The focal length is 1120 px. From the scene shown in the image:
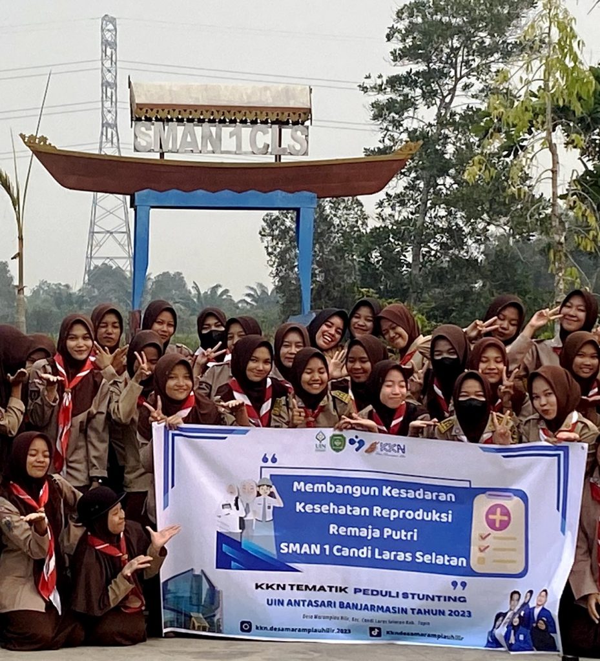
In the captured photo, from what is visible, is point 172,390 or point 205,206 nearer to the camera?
point 172,390

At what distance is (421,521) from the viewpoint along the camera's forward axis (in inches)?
231

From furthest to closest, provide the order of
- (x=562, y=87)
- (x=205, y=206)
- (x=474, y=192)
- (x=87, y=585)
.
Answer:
(x=474, y=192) → (x=562, y=87) → (x=205, y=206) → (x=87, y=585)

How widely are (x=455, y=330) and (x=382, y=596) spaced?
168 cm

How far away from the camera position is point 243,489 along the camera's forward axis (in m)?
5.99

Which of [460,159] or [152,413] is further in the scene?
[460,159]

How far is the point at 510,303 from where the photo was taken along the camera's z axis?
24.0 ft

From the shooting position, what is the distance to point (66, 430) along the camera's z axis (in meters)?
6.40

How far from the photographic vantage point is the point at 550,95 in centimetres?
1524

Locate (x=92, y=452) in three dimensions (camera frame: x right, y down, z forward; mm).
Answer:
(-1185, 696, 6395)

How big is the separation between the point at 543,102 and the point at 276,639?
11672 mm

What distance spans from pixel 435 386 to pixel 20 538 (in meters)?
2.56

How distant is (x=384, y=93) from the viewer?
25672 mm

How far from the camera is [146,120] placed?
12.4 meters

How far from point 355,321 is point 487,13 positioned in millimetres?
19418

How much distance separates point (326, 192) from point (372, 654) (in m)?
7.25

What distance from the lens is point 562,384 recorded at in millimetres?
5762

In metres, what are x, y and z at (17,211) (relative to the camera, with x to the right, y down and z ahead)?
(-4.10, -1.73, 16.22)

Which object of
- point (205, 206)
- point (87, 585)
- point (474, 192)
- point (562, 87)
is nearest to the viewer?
point (87, 585)

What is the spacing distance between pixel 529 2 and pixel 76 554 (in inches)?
893

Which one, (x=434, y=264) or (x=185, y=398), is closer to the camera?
(x=185, y=398)

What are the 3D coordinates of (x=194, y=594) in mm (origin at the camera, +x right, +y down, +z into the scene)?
(-560, 1395, 5914)

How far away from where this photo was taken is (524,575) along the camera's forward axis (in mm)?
5762
